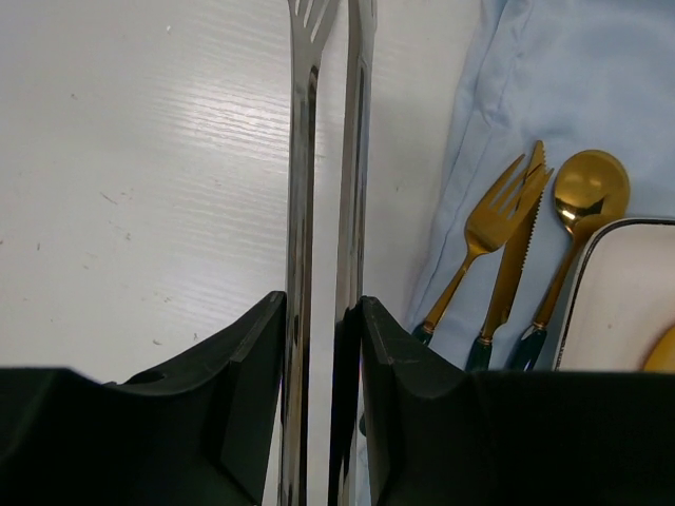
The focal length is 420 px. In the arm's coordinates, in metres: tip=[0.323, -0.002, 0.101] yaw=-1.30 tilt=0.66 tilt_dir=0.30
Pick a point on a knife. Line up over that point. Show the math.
Knife: at (514, 255)
Where the gripper would land: (331, 250)
Error right in the image: about 0.102 m
Error up in the image: about 0.000 m
Image right, in the arm's axes = (cos(yaw), sin(yaw)) = (cos(-1.30), sin(-1.30)) = (0.267, -0.964)
Image up, in the arm's axes = (-sin(yaw), cos(yaw)) = (0.964, 0.267)
Move = error right * image right + error up * image up = 0.102 * (0.267, -0.964) + 0.000 * (0.964, 0.267) = (0.027, -0.098) m
Target = tip + move = (0.323, -0.002) + (0.027, -0.098) = (0.350, -0.100) m
Length of the move = sqrt(0.027^2 + (-0.098)^2) = 0.102 m
Lined up to begin with (within 0.02 m)? 0.102 >= 0.02, so no
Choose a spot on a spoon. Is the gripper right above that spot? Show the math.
Spoon: at (592, 190)
Where the gripper would land: (331, 250)
Error right in the image: about 0.140 m
Error up in the image: about 0.036 m
Image right, in the arm's axes = (cos(yaw), sin(yaw)) = (cos(-1.30), sin(-1.30)) = (0.267, -0.964)
Image up, in the arm's axes = (-sin(yaw), cos(yaw)) = (0.964, 0.267)
Move = error right * image right + error up * image up = 0.140 * (0.267, -0.964) + 0.036 * (0.964, 0.267) = (0.072, -0.125) m
Target = tip + move = (0.323, -0.002) + (0.072, -0.125) = (0.395, -0.127) m
Length of the move = sqrt(0.072^2 + (-0.125)^2) = 0.144 m
Lined up (within 0.02 m)? 0.144 >= 0.02, so no
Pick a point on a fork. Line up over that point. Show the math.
Fork: at (496, 218)
Where the gripper would land: (331, 250)
Error right in the image: about 0.089 m
Error up in the image: about 0.021 m
Image right, in the arm's axes = (cos(yaw), sin(yaw)) = (cos(-1.30), sin(-1.30)) = (0.267, -0.964)
Image up, in the arm's axes = (-sin(yaw), cos(yaw)) = (0.964, 0.267)
Move = error right * image right + error up * image up = 0.089 * (0.267, -0.964) + 0.021 * (0.964, 0.267) = (0.044, -0.080) m
Target = tip + move = (0.323, -0.002) + (0.044, -0.080) = (0.367, -0.082) m
Length of the move = sqrt(0.044^2 + (-0.080)^2) = 0.091 m
Lined up to begin with (within 0.02 m)? 0.091 >= 0.02, so no
